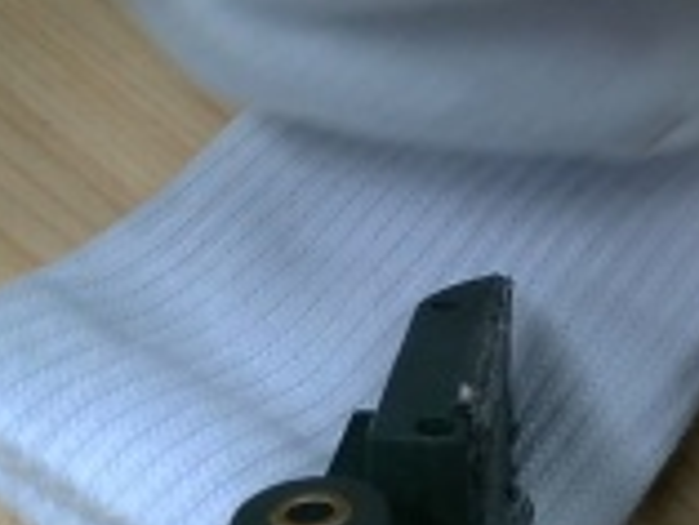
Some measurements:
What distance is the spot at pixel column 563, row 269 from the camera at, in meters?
It's 0.105 meters away.
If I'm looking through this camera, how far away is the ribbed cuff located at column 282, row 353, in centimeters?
The ribbed cuff located at column 282, row 353 sits about 10.7 centimeters away.
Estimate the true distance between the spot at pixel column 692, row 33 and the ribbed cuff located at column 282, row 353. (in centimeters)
The distance is about 5.4 centimeters.
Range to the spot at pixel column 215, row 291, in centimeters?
11.6 centimeters.
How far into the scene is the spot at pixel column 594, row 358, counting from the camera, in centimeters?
I'd estimate 9.7 centimeters.
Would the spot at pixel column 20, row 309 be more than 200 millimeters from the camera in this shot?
no
